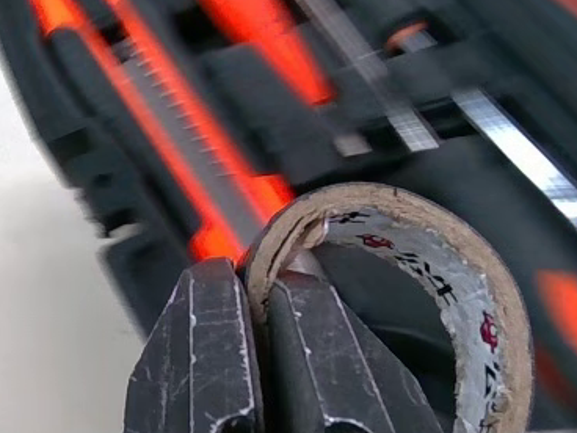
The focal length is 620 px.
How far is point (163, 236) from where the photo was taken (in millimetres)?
153

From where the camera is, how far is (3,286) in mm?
164

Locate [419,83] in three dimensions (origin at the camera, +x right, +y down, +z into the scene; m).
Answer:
(0.039, -0.040, 0.199)

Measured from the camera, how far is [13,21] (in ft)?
0.612

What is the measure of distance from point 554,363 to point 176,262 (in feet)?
0.309

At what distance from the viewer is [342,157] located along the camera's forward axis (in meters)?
0.182

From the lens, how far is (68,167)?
0.160 meters

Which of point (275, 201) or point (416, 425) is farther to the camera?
point (275, 201)

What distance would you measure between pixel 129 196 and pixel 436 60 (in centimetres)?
10.8

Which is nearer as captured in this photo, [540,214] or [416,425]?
[416,425]

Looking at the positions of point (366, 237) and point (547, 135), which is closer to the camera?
point (366, 237)

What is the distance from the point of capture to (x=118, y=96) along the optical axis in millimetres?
182

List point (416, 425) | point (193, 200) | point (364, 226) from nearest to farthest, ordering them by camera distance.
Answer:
point (416, 425)
point (364, 226)
point (193, 200)

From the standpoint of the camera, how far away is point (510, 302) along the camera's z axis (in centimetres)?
10.1

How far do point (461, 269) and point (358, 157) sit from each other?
8.3cm

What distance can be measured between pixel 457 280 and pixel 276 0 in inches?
5.38

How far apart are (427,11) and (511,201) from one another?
0.072m

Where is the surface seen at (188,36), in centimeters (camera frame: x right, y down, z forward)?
(-3.4, -6.0, 21.1)

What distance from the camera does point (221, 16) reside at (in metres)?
0.208

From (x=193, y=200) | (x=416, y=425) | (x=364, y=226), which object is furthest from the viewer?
(x=193, y=200)

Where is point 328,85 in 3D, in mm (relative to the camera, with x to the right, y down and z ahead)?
(12, -39, 193)

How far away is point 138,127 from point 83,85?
24 mm

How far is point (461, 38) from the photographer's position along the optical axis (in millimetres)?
209
